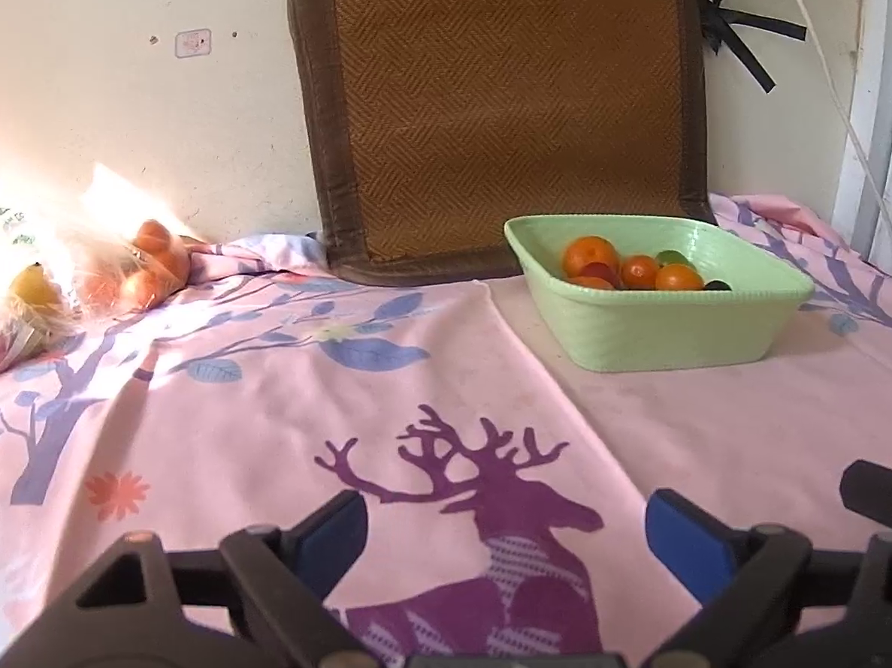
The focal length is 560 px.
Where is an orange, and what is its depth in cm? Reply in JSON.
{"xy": [590, 251], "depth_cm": 39.4}
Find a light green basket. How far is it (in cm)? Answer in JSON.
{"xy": [623, 329], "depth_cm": 28.8}
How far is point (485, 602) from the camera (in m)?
0.177
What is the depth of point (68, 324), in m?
0.313
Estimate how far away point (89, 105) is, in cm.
35.6
